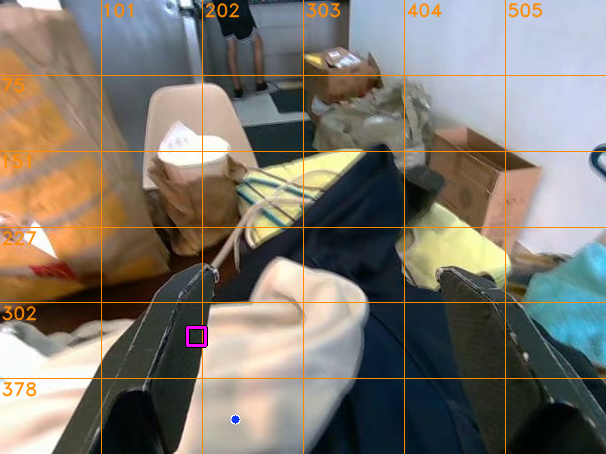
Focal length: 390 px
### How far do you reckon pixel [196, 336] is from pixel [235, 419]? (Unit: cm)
About 8.9 cm.

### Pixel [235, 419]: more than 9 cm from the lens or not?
Yep.

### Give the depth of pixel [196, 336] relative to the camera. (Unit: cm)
Looks like 9.1 cm.

